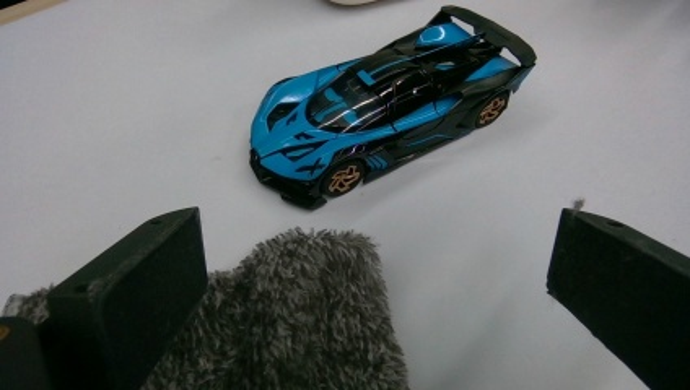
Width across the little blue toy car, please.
5.8cm
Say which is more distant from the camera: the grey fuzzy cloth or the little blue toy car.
the little blue toy car
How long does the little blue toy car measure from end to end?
15.5cm
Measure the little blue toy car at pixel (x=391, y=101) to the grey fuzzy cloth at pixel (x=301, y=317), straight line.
10.9cm
